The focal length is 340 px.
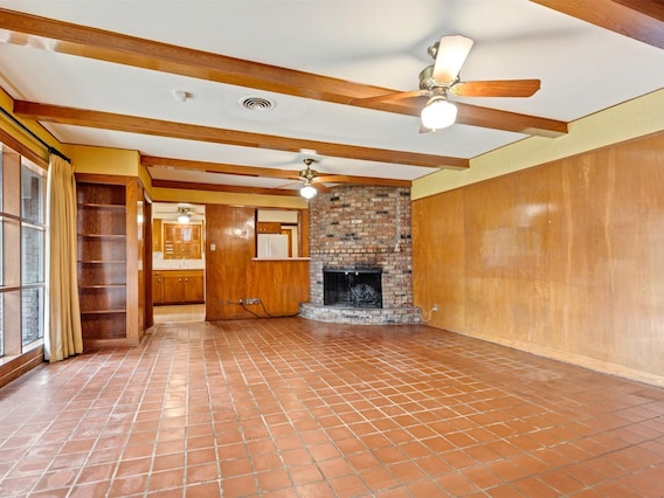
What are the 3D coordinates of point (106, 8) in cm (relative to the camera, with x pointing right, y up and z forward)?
(-126, 134, 185)

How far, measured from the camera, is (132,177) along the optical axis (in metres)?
4.29

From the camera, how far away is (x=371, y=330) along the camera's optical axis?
17.8 feet

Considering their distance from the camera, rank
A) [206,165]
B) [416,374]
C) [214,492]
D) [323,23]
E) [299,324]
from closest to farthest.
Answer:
[214,492], [323,23], [416,374], [206,165], [299,324]

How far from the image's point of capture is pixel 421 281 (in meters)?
6.05

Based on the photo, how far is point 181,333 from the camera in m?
5.08

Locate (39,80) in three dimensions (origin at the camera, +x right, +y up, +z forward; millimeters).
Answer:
(-2323, 1339, 2594)

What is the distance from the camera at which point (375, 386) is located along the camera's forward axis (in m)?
3.02

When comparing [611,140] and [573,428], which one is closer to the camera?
[573,428]

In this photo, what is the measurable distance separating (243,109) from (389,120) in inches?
58.1

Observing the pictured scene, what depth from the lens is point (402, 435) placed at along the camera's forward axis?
219 centimetres

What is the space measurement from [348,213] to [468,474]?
487cm

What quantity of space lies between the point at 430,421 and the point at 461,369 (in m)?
1.27

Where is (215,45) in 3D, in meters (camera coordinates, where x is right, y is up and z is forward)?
(-0.77, 1.35, 2.22)

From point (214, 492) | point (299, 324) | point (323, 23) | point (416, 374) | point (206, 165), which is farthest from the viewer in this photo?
point (299, 324)

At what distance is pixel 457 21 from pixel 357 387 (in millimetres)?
2761

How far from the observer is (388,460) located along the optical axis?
193 cm

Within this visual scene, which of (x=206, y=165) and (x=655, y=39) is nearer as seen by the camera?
(x=655, y=39)

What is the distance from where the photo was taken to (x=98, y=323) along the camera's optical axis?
4367 millimetres

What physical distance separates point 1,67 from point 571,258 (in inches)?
212

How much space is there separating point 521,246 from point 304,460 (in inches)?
144

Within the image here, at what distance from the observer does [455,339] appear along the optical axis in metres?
4.83

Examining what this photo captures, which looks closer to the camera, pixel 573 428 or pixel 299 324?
pixel 573 428
